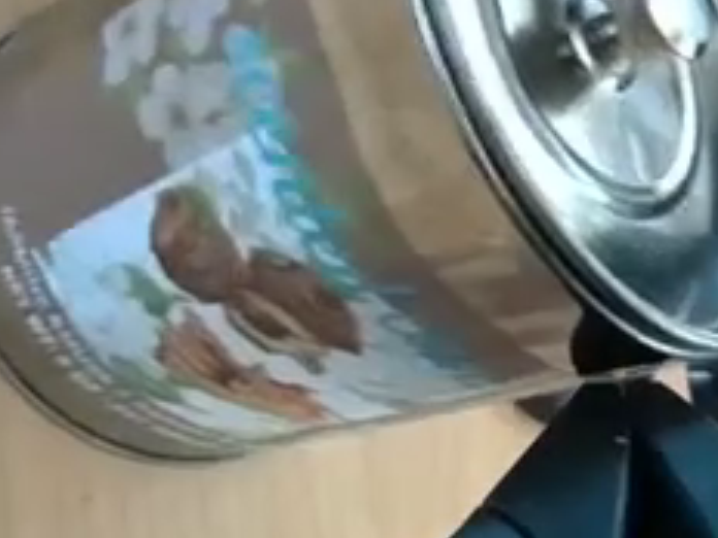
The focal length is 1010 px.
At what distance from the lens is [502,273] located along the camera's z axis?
0.300 ft

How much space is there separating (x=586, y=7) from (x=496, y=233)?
31 mm

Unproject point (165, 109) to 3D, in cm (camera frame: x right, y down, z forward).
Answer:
(-2.0, -1.7, 10.9)

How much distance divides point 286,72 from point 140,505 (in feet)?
0.266

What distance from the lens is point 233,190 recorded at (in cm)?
10.5

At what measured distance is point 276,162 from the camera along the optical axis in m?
0.099

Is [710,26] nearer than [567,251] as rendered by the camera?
No

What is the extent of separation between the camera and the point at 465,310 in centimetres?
9.7

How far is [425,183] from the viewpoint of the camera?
0.090 m

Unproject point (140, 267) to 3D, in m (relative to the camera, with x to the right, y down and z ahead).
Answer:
(-0.024, 0.000, 0.119)

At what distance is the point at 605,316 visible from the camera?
0.300 ft

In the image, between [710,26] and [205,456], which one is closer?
[710,26]

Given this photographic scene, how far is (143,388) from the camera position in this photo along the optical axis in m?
0.132

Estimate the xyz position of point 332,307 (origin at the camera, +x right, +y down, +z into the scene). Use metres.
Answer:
(-0.002, 0.004, 0.104)

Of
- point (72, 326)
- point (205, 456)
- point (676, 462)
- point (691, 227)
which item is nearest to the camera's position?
point (676, 462)

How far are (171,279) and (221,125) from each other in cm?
2.2

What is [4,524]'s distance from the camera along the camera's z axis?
0.460ft

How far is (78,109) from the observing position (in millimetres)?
121

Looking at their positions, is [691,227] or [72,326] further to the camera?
[72,326]

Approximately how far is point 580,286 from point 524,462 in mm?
17

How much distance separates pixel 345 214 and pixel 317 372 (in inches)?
0.95

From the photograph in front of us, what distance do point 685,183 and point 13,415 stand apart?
94 mm

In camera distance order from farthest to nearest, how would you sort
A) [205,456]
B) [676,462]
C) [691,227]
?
[205,456] > [691,227] > [676,462]
